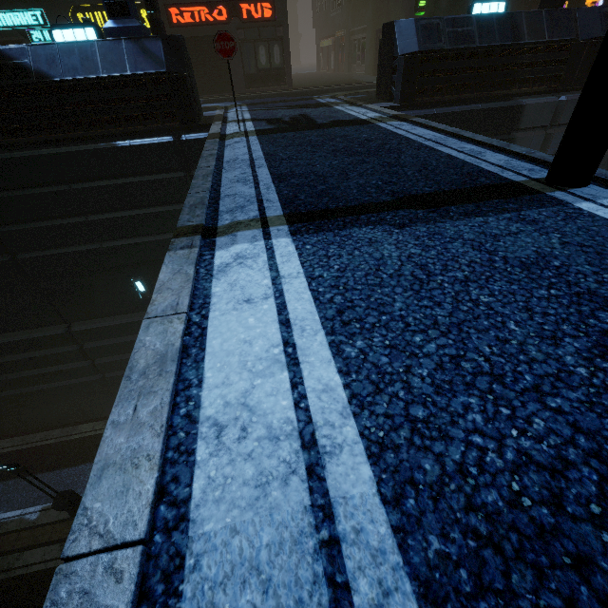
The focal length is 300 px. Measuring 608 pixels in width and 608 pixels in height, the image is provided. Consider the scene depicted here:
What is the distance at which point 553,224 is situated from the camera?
105 inches

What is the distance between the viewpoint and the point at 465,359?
158 cm

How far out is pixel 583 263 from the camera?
7.18 ft

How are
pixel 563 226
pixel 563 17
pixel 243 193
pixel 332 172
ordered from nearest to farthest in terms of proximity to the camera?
pixel 563 226, pixel 243 193, pixel 332 172, pixel 563 17

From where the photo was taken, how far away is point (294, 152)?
5.38 m

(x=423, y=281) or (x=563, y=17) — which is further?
(x=563, y=17)

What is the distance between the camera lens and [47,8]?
46.2 ft

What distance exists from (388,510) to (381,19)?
26.9m

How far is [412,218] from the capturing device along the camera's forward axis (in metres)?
2.96

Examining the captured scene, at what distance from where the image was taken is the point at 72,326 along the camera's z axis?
1172 cm

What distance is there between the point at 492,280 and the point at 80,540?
8.27ft

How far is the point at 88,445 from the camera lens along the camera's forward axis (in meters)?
14.2

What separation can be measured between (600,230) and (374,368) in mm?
2517

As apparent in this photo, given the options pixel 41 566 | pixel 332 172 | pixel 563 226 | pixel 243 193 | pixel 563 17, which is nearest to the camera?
pixel 563 226

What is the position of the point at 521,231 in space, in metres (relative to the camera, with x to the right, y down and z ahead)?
(1.87, -0.63, 2.62)

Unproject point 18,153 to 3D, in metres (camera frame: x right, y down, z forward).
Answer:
(-7.58, -4.00, 8.07)

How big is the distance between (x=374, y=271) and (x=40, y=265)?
39.1 ft

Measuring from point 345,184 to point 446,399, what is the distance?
10.3 feet

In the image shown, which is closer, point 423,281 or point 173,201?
point 423,281

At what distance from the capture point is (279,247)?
267 centimetres

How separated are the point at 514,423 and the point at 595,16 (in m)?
14.8

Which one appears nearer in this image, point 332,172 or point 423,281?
point 423,281

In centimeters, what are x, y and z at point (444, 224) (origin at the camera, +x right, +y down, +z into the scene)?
(130, -73, 281)
